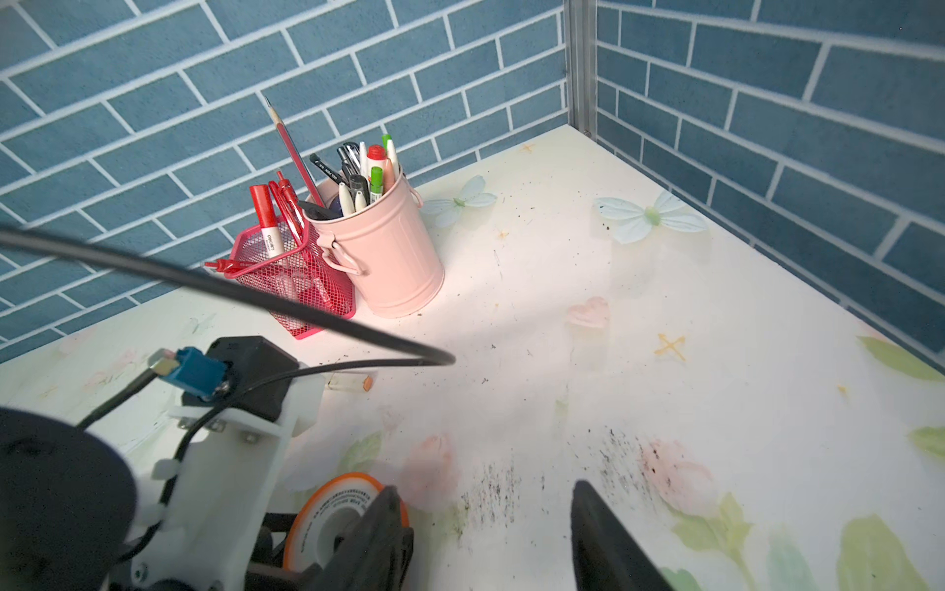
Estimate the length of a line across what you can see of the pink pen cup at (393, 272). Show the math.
Physical size: about 11.3 cm
Opposite edges: (362, 209), (413, 312)
Size in pixels = sqrt((413 - 362)^2 + (312 - 209)^2) = 115 px
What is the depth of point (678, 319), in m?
0.273
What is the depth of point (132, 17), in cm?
35.1
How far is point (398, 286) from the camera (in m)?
0.327
